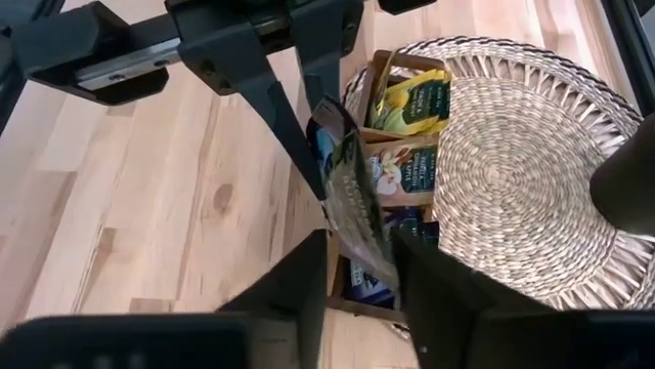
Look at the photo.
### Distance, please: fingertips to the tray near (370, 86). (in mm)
245

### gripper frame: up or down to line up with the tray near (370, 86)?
up

